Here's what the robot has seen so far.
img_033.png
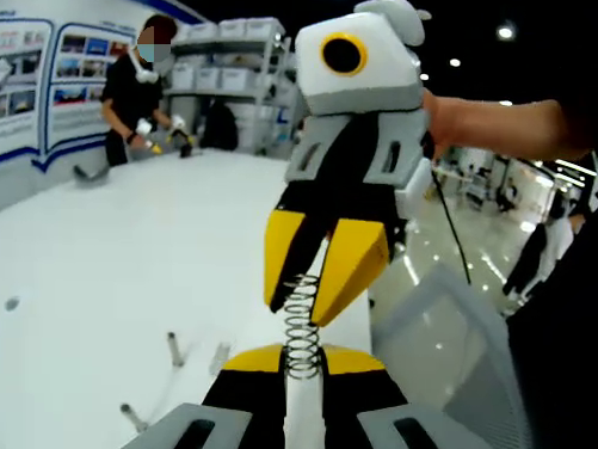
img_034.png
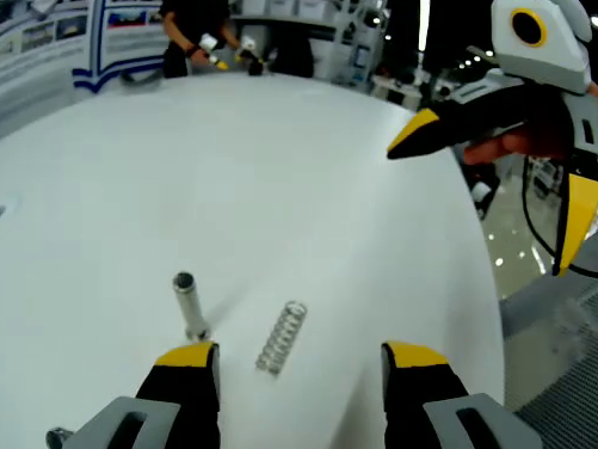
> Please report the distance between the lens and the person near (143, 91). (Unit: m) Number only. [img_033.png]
1.09
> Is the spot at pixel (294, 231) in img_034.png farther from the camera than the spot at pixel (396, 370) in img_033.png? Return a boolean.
false
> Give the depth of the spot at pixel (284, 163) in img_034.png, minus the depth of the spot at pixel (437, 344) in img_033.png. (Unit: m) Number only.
0.08
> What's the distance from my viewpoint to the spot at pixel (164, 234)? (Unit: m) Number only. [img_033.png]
0.54
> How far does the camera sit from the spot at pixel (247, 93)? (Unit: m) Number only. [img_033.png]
2.00
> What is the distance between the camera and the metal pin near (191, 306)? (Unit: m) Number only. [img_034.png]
0.12
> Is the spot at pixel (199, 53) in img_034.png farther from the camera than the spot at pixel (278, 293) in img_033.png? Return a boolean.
true
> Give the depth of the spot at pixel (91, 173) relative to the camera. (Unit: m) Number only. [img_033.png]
0.74
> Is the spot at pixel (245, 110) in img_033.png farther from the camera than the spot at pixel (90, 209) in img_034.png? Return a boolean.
true
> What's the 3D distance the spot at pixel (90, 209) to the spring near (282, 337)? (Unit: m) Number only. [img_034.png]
0.24
